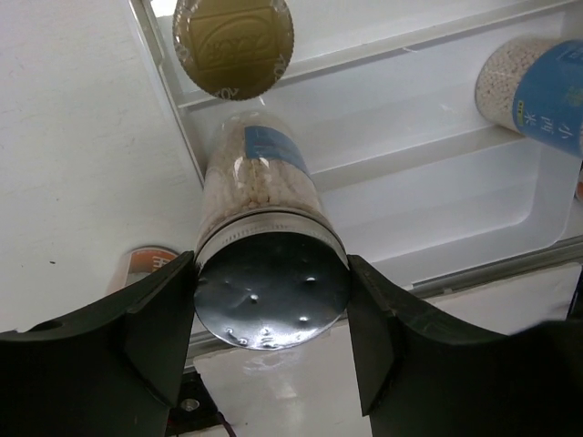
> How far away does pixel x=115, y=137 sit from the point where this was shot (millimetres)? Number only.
245
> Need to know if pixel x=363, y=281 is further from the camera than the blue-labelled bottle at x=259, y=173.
no
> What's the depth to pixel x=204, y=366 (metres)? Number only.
0.365
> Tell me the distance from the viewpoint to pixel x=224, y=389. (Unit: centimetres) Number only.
38.8
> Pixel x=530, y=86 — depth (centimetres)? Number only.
20.9
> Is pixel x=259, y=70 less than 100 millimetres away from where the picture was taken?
yes
